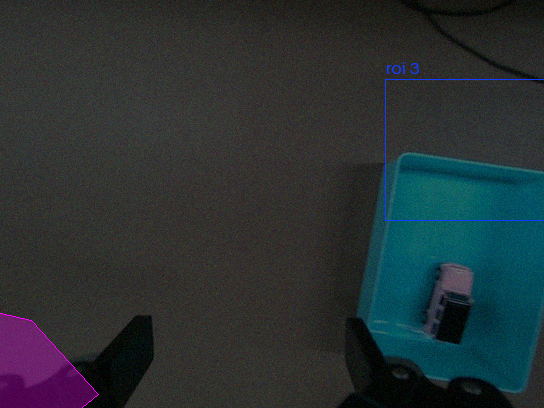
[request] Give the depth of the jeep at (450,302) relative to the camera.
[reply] 20.6 inches
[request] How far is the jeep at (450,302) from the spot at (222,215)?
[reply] 15.7 inches
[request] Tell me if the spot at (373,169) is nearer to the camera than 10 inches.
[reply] nope
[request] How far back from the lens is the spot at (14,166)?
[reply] 22.8 inches
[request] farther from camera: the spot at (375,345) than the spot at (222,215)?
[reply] nope
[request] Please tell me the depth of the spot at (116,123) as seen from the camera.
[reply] 22.2 inches
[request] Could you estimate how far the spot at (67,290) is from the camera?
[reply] 23.5 inches
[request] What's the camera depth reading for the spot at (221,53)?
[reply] 21.5 inches
